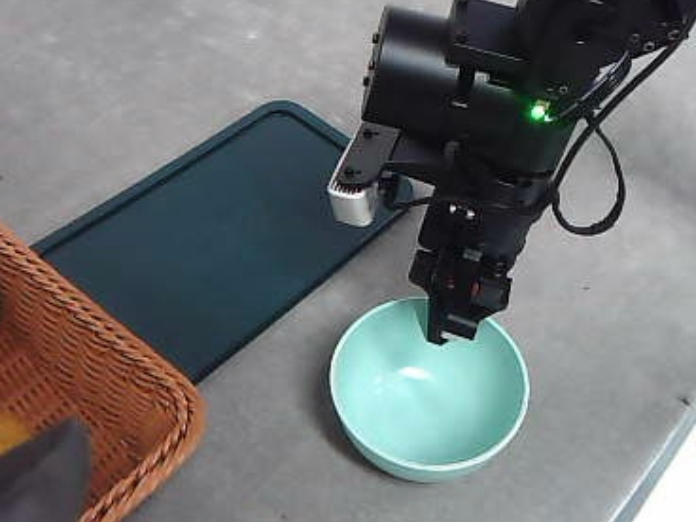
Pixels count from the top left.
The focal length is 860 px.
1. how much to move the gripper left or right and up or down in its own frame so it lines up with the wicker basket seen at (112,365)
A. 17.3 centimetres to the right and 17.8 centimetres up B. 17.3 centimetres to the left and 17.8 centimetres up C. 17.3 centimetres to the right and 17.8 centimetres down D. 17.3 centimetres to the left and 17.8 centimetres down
D
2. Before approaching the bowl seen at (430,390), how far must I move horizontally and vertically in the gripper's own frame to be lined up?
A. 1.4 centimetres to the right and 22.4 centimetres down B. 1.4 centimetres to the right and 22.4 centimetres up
A
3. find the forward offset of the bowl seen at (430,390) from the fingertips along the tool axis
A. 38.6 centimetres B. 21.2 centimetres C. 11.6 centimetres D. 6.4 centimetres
A
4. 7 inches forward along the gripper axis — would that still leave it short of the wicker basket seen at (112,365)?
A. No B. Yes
B
